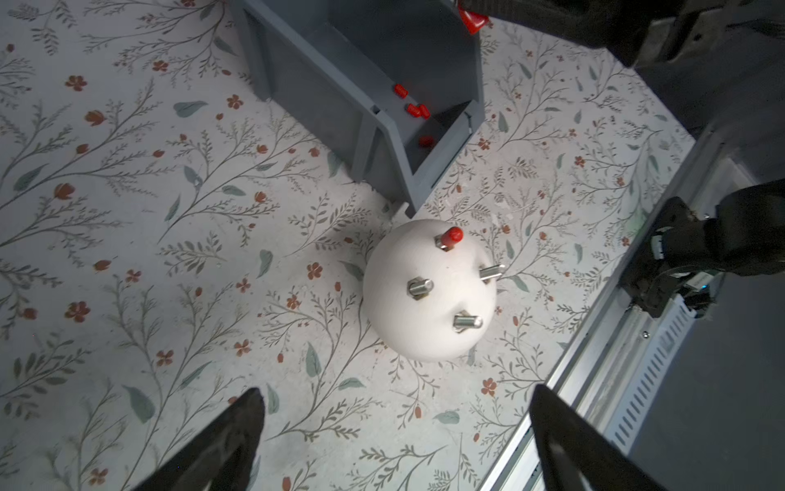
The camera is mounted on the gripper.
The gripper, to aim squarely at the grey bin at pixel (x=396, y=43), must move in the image up.
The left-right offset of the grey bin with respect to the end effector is 0.005 m right.
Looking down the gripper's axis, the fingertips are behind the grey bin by 0.330 m.
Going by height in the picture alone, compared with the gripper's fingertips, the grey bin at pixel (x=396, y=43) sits higher.
